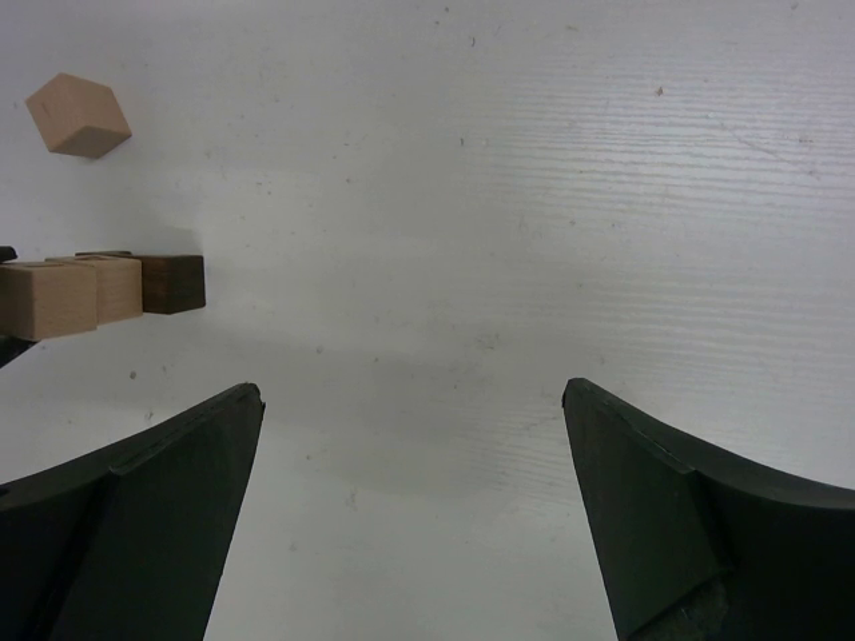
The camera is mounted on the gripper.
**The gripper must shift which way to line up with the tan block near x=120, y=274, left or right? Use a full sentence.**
The lateral correction needed for the tan block near x=120, y=274 is to the left.

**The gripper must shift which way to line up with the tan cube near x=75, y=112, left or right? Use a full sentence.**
To center on the tan cube near x=75, y=112, the arm must translate left.

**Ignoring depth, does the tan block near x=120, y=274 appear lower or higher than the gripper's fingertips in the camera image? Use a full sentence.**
In the camera image, the tan block near x=120, y=274 appears higher than the gripper's fingertips.

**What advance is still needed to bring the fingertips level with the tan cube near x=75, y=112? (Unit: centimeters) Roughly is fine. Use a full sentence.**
For the fingertips to be even with the tan cube near x=75, y=112, the arm must advance 17 centimeters.

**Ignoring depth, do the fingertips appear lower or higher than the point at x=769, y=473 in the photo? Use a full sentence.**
In the photo, the fingertips appear higher than the point at x=769, y=473.

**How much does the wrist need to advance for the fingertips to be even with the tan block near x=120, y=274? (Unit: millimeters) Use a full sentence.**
Ignoring sideways offset, the tan block near x=120, y=274 is ahead of the fingertips along the approach axis by 104 millimeters.

